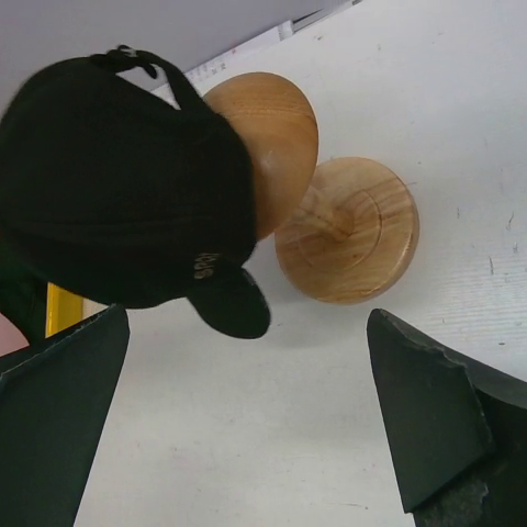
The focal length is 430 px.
Find a stand and give the pixel. (347, 231)
Point to a black hat, then give the depth in cm. (116, 198), 21.3 centimetres
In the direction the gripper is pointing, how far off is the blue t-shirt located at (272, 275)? I don't see any blue t-shirt in this image.
